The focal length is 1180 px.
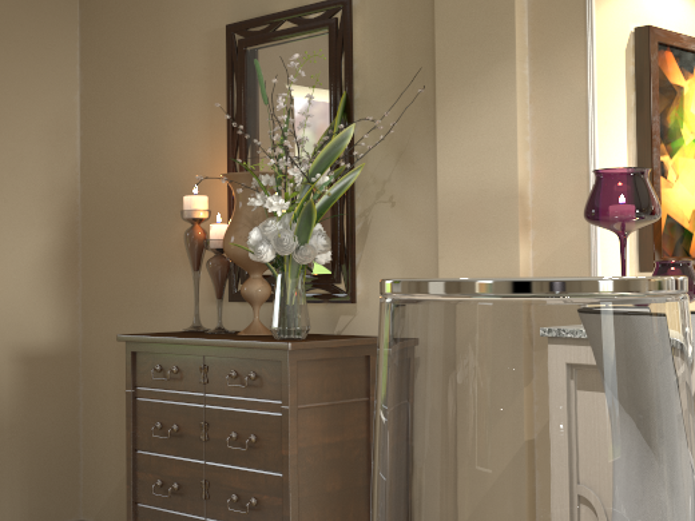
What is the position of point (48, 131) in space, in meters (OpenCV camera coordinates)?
(-1.22, -0.53, 4.77)

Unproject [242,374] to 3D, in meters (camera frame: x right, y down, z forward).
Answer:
(-0.32, 0.34, 3.54)

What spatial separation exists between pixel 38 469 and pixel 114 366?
20.4 inches

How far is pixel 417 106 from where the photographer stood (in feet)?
12.0

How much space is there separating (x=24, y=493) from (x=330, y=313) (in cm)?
163

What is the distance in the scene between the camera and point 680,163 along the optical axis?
3509 millimetres

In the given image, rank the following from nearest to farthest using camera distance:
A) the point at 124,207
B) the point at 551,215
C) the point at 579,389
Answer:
the point at 579,389 < the point at 551,215 < the point at 124,207

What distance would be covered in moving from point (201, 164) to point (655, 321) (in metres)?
3.59

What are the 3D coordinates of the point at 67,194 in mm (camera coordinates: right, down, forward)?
(-1160, -274, 4832)

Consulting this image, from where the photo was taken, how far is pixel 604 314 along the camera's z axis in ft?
2.75

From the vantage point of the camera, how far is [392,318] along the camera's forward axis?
911 millimetres

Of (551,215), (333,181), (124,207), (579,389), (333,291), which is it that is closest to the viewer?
(579,389)

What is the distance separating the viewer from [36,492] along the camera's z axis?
15.4 feet

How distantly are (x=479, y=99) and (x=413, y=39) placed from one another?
367 millimetres

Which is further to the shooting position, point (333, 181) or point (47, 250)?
point (47, 250)

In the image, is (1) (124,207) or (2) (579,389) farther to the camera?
(1) (124,207)

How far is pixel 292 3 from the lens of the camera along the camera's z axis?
4.03 metres

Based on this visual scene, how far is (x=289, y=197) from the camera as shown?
11.5 feet

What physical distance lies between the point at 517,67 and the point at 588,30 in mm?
216

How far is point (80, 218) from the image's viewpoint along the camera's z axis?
16.0 ft

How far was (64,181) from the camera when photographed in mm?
4822

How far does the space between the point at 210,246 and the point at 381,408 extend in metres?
3.06

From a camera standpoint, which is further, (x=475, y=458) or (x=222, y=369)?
(x=222, y=369)
